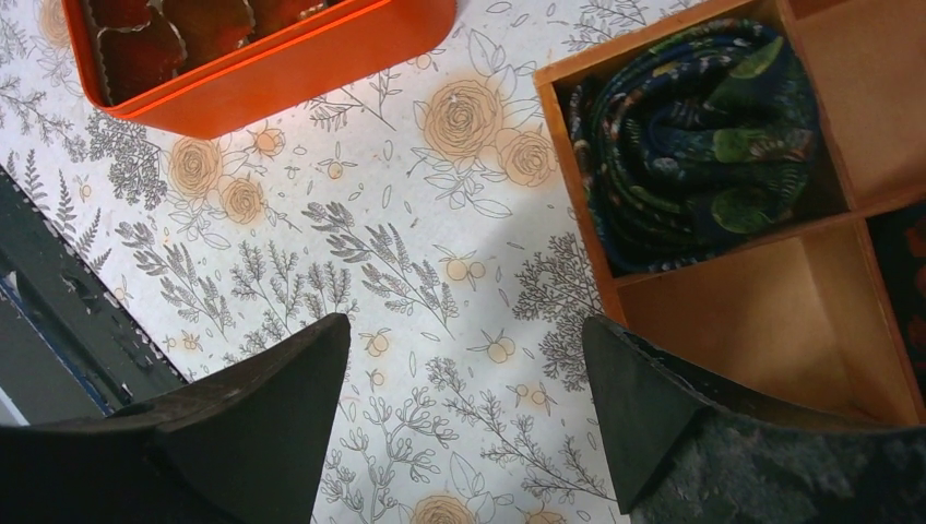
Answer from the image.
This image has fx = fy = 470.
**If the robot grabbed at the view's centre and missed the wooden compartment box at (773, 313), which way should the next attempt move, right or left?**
Right

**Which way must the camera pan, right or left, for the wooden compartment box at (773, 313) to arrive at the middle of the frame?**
Right

